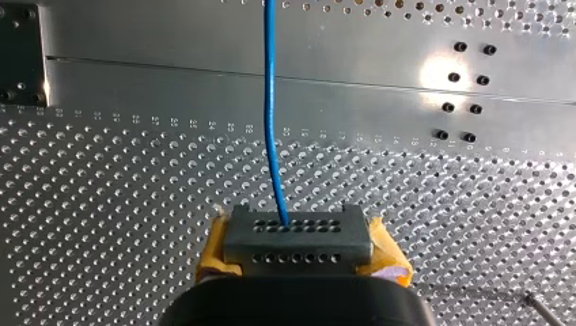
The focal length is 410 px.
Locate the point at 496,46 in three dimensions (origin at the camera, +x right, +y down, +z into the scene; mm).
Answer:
(208, -129, 414)

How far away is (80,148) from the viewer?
17.45 inches

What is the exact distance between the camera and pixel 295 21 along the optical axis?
15.96 inches

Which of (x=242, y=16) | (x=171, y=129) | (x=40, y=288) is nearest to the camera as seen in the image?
(x=242, y=16)

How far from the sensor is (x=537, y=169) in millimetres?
455

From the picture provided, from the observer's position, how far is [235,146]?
1.456 feet

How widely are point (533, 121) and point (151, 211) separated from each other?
0.429 m

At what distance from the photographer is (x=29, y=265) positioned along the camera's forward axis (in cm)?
48.5

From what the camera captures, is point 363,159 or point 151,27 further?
point 363,159

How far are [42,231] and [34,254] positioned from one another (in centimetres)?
3.3

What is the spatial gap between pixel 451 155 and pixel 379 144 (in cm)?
8.0

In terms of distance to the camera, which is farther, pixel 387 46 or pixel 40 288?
pixel 40 288

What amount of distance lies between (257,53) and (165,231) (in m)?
0.227

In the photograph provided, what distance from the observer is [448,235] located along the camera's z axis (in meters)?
0.479

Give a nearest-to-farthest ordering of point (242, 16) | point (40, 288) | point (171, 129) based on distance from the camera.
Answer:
point (242, 16), point (171, 129), point (40, 288)

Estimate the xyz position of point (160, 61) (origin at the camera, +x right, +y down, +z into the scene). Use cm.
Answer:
(-13.1, -11.4, 41.6)

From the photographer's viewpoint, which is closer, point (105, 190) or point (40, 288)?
point (105, 190)

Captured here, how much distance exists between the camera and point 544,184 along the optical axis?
1.511ft

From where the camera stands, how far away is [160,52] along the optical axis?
0.413 metres

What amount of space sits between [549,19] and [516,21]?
1.29 inches

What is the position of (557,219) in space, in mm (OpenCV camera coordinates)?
(309, 52, 473)

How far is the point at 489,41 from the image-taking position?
0.413 m

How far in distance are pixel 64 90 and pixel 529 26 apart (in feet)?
1.558
